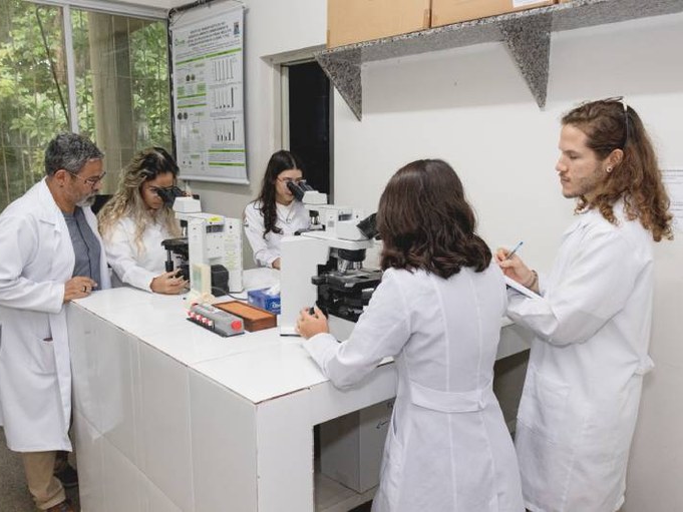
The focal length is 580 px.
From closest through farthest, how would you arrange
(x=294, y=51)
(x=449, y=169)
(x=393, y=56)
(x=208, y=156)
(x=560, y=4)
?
(x=449, y=169) < (x=560, y=4) < (x=393, y=56) < (x=294, y=51) < (x=208, y=156)

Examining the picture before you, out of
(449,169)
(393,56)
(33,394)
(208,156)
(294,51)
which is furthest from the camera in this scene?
(208,156)

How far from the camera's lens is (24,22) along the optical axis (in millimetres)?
3494

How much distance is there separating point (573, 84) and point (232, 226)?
1.32m

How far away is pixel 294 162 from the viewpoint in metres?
3.02

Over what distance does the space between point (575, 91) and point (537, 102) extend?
0.45ft

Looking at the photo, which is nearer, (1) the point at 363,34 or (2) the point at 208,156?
(1) the point at 363,34

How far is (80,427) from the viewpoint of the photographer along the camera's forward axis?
212 cm

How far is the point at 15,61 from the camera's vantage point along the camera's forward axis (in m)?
3.47

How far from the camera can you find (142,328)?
5.79 ft

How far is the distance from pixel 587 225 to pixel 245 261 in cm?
261

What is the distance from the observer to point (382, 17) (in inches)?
85.2

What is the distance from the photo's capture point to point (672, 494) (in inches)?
73.1

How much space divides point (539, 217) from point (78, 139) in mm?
1686

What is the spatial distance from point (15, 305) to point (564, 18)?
2.04 m

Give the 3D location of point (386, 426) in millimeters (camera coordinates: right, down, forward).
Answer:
(162, 613, 2071)

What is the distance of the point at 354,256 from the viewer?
165 cm

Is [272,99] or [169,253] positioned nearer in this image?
[169,253]

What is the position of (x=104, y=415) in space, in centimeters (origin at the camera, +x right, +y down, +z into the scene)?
(-79, 53, 192)

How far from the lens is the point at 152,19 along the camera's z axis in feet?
13.2

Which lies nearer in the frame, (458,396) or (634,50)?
(458,396)

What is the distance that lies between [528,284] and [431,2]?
1025 millimetres

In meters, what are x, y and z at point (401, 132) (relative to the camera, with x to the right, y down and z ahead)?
(0.27, -0.55, 2.58)
